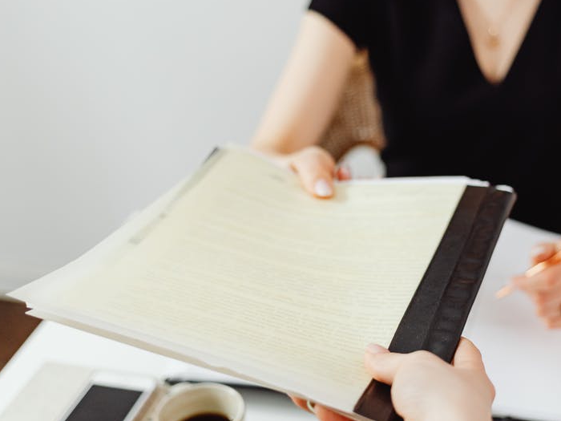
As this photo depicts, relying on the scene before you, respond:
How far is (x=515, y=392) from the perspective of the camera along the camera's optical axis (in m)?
0.69

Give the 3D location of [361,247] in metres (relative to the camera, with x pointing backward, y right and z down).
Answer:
(-0.67, 0.08, 0.03)

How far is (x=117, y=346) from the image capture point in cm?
84

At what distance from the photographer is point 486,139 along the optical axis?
3.79 ft

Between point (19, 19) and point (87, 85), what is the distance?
208 millimetres

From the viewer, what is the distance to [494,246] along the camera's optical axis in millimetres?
603

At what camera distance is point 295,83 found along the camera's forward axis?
112cm

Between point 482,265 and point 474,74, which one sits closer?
point 482,265

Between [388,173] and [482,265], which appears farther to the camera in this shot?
[388,173]

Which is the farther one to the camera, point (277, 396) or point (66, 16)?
point (66, 16)

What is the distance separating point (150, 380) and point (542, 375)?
402mm

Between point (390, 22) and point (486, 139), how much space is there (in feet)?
0.81

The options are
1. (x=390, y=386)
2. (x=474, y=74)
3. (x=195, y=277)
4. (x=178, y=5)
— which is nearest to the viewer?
(x=390, y=386)

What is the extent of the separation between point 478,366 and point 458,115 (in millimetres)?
698

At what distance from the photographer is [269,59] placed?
1647mm

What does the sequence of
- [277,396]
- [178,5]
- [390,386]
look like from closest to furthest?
[390,386] < [277,396] < [178,5]

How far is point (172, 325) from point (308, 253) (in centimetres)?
17

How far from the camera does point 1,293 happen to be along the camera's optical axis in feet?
7.19

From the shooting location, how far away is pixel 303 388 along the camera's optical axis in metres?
0.48

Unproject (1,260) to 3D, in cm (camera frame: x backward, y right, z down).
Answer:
(-217, -81, 15)

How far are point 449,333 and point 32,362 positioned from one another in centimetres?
51

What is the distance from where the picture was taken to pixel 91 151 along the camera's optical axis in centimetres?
193

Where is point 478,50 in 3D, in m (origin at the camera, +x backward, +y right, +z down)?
(-1.12, 0.32, -0.26)
